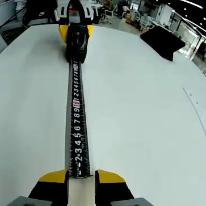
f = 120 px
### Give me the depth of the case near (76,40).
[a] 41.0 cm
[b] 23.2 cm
[b] 23.2 cm

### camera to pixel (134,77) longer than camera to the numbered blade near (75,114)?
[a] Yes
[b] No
[a] Yes

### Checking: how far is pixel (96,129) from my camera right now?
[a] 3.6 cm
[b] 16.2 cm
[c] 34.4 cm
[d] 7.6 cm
[b] 16.2 cm

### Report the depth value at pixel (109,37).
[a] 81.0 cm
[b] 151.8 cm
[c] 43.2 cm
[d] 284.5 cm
[c] 43.2 cm

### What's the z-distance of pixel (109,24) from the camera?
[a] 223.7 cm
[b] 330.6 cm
[b] 330.6 cm

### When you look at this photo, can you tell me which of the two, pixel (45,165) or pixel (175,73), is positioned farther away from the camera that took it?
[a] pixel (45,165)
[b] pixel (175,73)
[b] pixel (175,73)

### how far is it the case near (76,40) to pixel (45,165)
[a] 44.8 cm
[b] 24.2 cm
[b] 24.2 cm

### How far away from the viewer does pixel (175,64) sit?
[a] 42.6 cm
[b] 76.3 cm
[a] 42.6 cm

